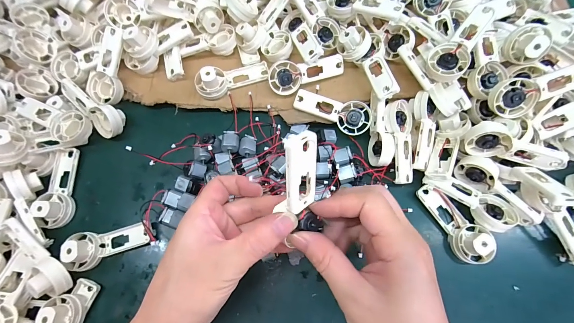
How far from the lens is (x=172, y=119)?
34.4cm

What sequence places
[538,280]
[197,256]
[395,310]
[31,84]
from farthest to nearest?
[31,84] → [538,280] → [197,256] → [395,310]

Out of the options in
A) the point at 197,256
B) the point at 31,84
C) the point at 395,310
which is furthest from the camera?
the point at 31,84

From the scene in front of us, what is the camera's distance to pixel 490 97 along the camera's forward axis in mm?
288

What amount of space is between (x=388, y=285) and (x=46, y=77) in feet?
1.522

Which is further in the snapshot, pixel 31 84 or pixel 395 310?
pixel 31 84

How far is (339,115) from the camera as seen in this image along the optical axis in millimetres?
327

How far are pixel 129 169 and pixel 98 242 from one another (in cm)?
8.7

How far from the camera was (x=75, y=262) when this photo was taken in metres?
0.285

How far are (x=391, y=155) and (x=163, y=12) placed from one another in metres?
0.317

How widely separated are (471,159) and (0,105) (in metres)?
0.542

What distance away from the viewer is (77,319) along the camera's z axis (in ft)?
0.862

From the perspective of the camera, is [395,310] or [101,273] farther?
[101,273]

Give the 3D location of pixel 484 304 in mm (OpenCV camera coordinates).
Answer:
(203, 147, 279)

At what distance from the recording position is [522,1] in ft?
1.085

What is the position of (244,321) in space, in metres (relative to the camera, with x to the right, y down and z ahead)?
(-0.044, 0.165, 0.279)

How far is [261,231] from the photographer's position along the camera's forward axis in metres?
0.184

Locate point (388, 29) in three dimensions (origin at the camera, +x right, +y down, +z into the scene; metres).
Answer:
(0.125, -0.163, 0.336)

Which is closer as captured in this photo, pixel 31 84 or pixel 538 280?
pixel 538 280

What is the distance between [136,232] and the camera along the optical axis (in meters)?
0.303

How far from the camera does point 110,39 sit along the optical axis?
0.326 metres

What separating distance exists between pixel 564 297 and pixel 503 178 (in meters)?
0.129

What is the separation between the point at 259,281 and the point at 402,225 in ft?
0.577
